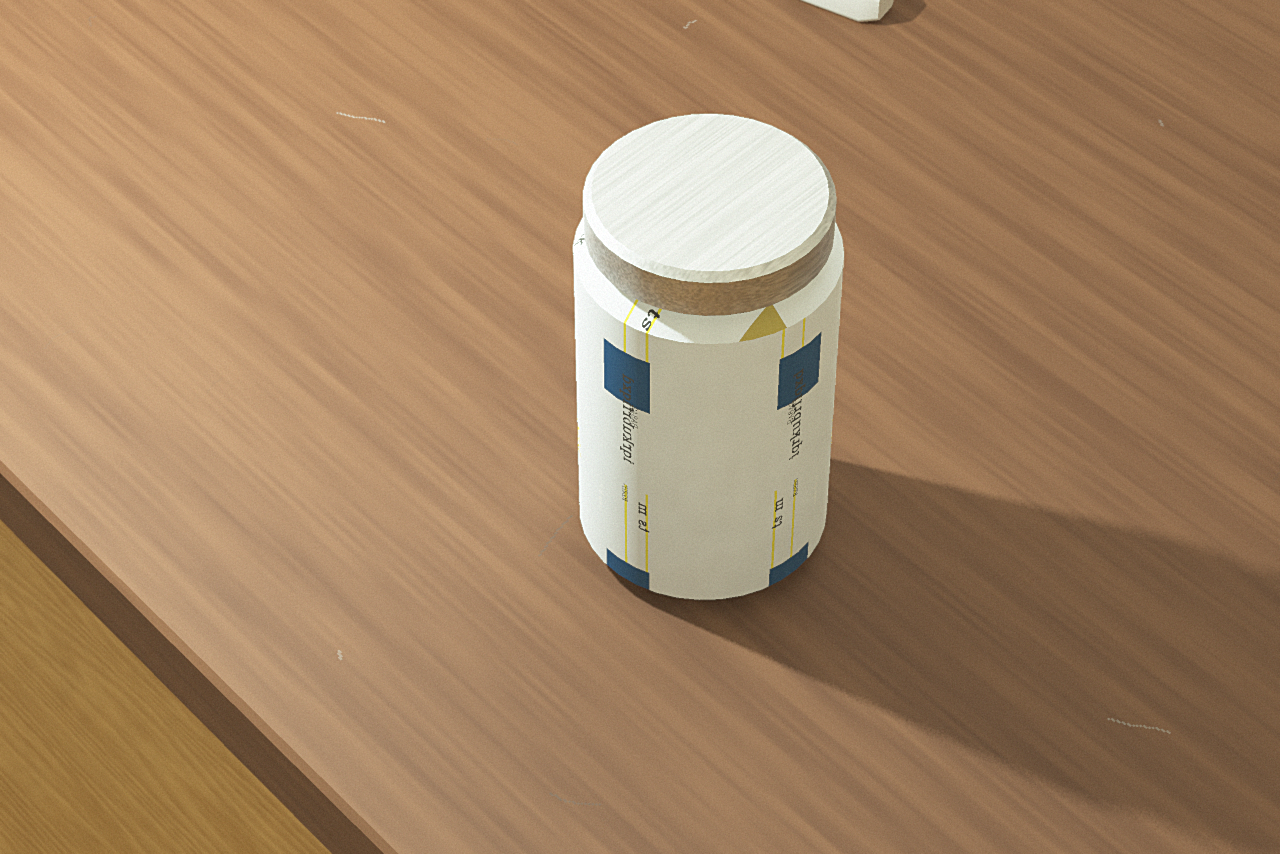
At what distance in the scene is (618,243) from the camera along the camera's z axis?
702 mm

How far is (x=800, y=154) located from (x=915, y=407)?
0.13m

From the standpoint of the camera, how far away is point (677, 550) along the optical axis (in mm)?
762

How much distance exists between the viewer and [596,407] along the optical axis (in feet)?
2.44

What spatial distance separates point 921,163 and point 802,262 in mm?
217

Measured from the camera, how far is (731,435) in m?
0.73

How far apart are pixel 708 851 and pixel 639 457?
0.10 metres

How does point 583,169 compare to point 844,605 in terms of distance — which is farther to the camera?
point 583,169

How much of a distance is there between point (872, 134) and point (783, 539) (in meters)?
0.20

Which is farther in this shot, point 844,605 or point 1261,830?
point 844,605

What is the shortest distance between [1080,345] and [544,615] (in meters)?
0.19

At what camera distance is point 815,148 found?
3.000ft

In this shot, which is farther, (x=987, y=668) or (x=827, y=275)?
(x=987, y=668)

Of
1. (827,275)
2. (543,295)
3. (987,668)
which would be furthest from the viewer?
(543,295)

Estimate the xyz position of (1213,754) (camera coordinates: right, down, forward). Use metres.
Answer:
(0.149, 0.085, 0.746)

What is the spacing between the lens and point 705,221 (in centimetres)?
70.7

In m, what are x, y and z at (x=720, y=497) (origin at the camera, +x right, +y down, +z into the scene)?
(0.021, 0.018, 0.746)

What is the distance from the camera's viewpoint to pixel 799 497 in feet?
2.50

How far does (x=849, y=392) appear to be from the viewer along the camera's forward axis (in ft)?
2.75

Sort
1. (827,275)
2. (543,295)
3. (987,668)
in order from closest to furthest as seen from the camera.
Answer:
(827,275)
(987,668)
(543,295)

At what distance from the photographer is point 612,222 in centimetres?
70.7

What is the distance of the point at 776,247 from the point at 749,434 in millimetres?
55

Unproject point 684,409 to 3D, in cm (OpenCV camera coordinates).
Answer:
(1.1, -0.4, 72.3)
